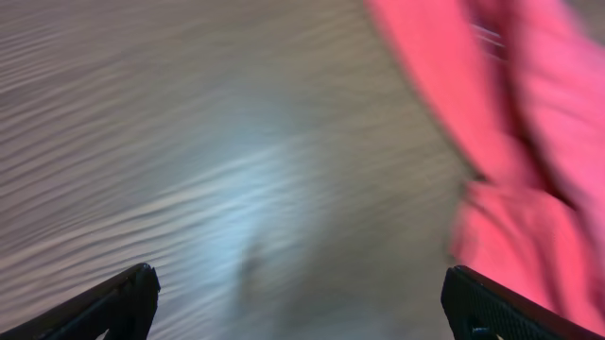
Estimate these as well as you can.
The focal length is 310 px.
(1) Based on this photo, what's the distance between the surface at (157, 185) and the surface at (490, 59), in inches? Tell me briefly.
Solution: Best guess: 11.2 inches.
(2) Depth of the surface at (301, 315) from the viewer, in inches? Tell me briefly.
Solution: Somewhere near 8.4 inches.
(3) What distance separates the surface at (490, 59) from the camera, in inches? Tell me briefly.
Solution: 9.9 inches from the camera.
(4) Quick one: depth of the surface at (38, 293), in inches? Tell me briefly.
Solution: Maybe 8.2 inches.
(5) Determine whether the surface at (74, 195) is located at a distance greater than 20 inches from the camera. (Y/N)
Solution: N
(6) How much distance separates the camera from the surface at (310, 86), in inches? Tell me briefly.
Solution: About 9.6 inches from the camera.
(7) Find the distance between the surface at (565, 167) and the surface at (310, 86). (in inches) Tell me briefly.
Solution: roughly 7.7 inches
